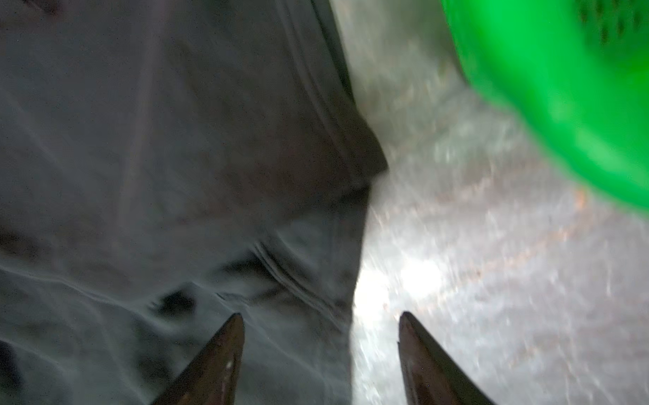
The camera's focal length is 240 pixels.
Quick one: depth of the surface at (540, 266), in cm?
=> 14.5 cm
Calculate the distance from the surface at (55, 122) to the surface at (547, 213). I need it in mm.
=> 321 mm
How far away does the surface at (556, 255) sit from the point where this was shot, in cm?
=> 14.3 cm
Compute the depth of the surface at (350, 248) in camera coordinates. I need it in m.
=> 0.155 m
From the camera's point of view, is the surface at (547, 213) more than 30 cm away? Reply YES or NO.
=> NO
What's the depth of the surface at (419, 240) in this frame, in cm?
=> 15.1 cm
